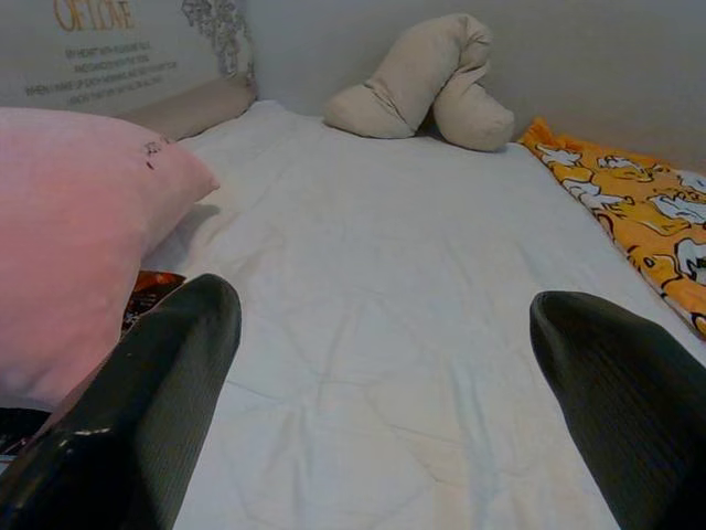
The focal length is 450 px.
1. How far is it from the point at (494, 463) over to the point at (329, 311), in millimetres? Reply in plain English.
The 3D distance between the point at (494, 463) and the point at (329, 311) comes to 205 millimeters.
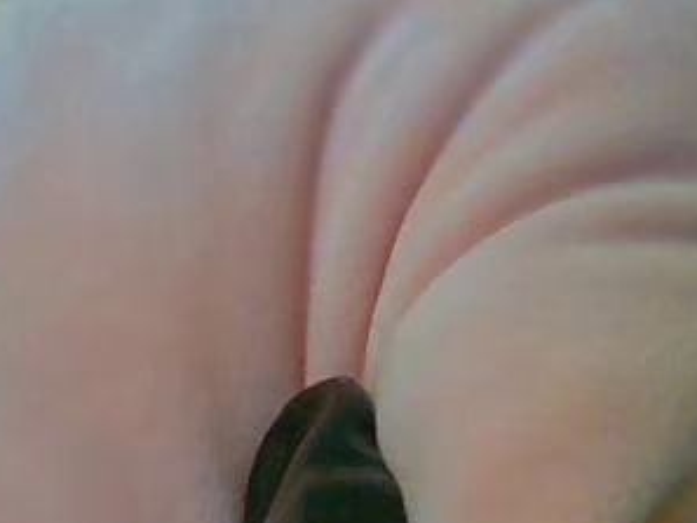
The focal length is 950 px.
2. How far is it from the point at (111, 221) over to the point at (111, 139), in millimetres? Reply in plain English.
The 3D distance between the point at (111, 221) and the point at (111, 139) comes to 14 millimeters.
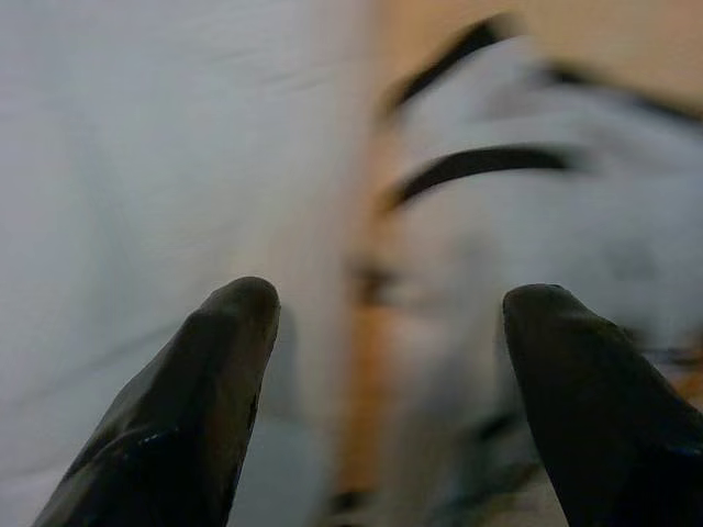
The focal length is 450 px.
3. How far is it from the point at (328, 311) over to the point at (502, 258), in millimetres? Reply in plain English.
The 3D distance between the point at (328, 311) and the point at (502, 258) comes to 49 millimeters.
